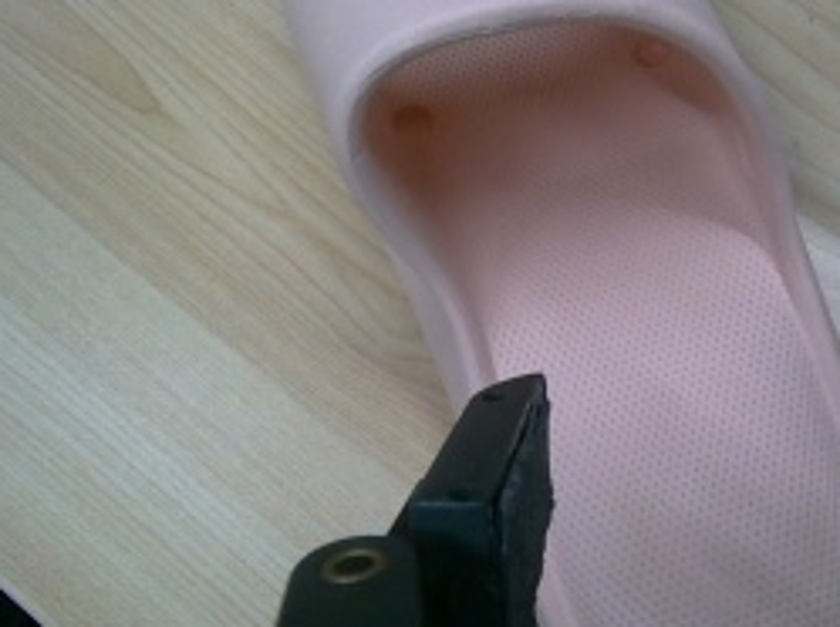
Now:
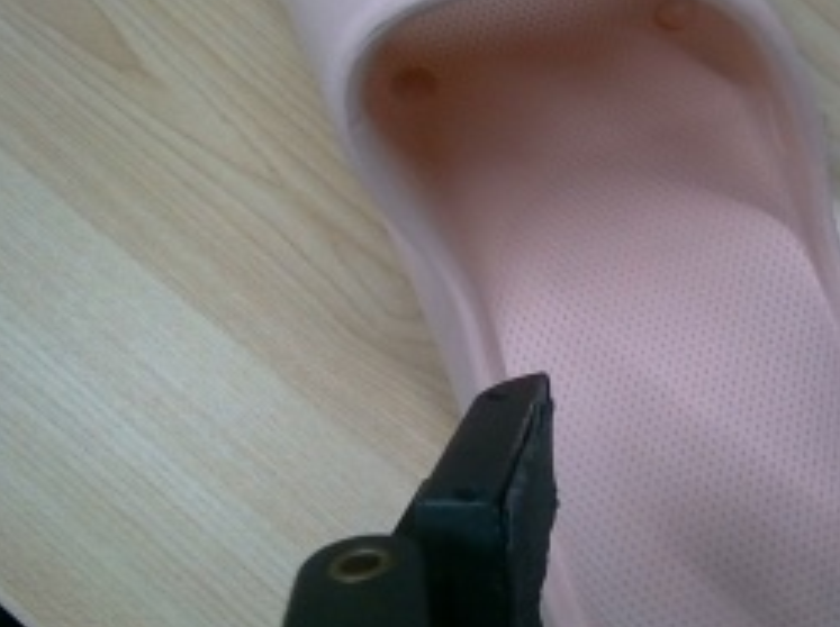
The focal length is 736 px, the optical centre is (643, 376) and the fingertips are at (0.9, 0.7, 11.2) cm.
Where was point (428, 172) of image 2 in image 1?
[425, 200]
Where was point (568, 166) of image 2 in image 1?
[554, 193]
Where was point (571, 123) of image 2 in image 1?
[557, 153]
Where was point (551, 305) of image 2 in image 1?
[539, 319]
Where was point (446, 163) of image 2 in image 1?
[442, 192]
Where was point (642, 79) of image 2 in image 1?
[622, 112]
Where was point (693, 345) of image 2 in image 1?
[672, 355]
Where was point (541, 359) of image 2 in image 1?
[530, 369]
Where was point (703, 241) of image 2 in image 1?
[680, 258]
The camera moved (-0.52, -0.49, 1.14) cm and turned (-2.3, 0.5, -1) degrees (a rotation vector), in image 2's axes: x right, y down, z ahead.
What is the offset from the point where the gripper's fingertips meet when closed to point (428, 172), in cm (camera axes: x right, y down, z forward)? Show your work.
Same point in image 1: (425, 200)
Lens distortion: small
With the camera's turn undone = (425, 200) rotated by (2.3, -0.5, 1) degrees = (419, 164)
Disparity in x = 419 − 428 = -9 px, too small to triangulate
Depth by eye ≈ 15.7 cm
Right of the camera = (x − centre x) × depth ÷ focal length = (428 − 643) × 15.7 ÷ 736 = -4.6 cm
Down from the camera = (y − centre y) × depth ÷ focal length = (172 − 376) × 15.7 ÷ 736 = -4.4 cm
Offset = (right, down, depth) − fingertips = (-4.6, -4.4, 15.7) − (0.9, 0.7, 11.2) = (-5.5, -5.1, 4.5) cm
Is that point where the fingertips would close? no
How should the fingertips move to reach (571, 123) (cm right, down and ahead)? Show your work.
Same point in image 1: (557, 153)
Lens distortion: small
With the camera's turn undone = (557, 153) rotated by (2.3, -0.5, 1) degrees = (554, 119)
Disparity in x = 554 − 571 = -17 px
Pixels from centre = 554 − 643 = -89 px
Depth = (focal length × move right − pixels from centre × move ahead) ÷ disparity = (736 × (-0.52) − (-89) × 1.14) ÷ (-17) = (-382.72 − (-101.46)) ÷ (-17) = -281.26 ÷ (-17) = 16.5 cm
Right of the camera = (x − centre x) × depth ÷ focal length = (571 − 643) × 16.5 ÷ 736 = -1.6 cm
Down from the camera = (y − centre y) × depth ÷ focal length = (123 − 376) × 16.5 ÷ 736 = -5.7 cm
Offset = (right, down, depth) − fingertips = (-1.6, -5.7, 16.5) − (0.9, 0.7, 11.2) = (-2.5, -6.4, 5.3) cm
Is that point where the fingertips would close? no
